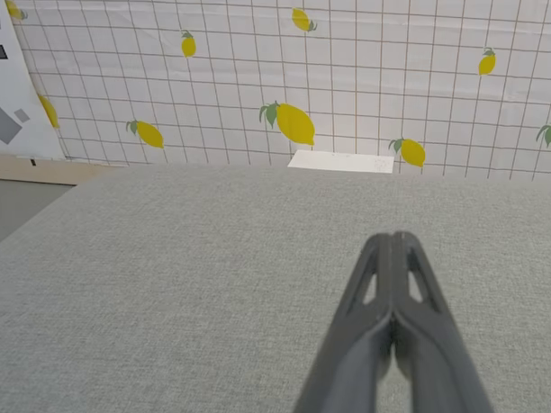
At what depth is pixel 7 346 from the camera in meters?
0.30

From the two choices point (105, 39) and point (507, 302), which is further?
point (105, 39)

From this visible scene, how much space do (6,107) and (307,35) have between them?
755 millimetres

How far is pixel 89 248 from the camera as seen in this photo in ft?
1.23

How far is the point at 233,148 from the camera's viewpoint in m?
1.06

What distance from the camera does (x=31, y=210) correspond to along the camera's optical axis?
3.916 ft

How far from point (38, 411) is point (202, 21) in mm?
816

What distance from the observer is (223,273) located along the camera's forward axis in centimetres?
31.9

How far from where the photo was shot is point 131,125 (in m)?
1.10

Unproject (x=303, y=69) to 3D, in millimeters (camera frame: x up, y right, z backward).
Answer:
(280, 59, -907)

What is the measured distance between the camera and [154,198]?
0.44 meters

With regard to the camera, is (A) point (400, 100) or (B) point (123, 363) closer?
(B) point (123, 363)

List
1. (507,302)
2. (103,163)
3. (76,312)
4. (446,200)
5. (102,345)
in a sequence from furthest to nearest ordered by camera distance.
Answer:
(103,163)
(446,200)
(76,312)
(102,345)
(507,302)

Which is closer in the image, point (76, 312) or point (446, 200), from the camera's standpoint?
point (76, 312)

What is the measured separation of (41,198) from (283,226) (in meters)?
1.05

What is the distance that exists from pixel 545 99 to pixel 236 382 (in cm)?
84.1

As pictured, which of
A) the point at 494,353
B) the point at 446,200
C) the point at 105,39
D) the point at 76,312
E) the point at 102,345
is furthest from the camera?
the point at 105,39

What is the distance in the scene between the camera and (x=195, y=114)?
103.7 cm

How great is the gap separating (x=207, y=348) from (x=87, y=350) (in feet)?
0.23

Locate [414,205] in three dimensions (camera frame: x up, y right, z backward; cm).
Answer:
(0.2, 12.2, -37.2)

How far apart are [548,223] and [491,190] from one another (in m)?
0.07

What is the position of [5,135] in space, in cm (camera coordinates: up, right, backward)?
(17.5, -65.2, -123.1)

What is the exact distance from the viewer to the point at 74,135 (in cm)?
116.7
